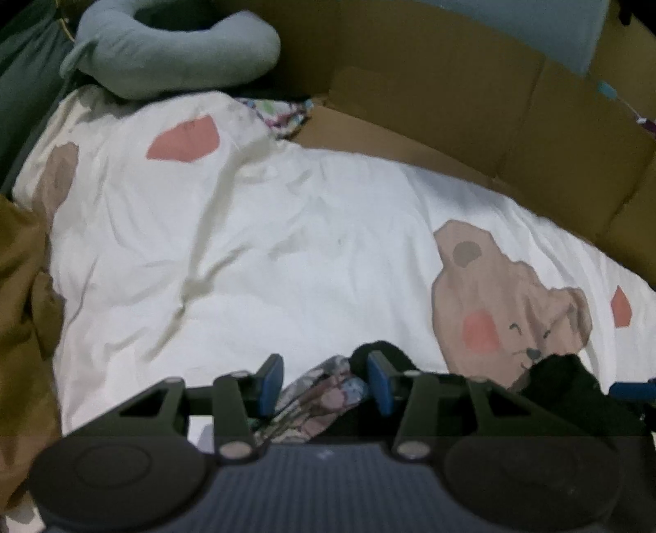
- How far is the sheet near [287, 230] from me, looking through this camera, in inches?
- 9.4 inches.
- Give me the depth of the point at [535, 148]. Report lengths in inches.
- 12.4 inches.
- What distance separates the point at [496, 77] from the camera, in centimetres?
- 27.7 centimetres.
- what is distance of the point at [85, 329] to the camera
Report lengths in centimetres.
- 17.3 centimetres.
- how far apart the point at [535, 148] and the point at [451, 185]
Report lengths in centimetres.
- 18.1 centimetres.
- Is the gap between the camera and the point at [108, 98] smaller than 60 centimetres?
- Yes.
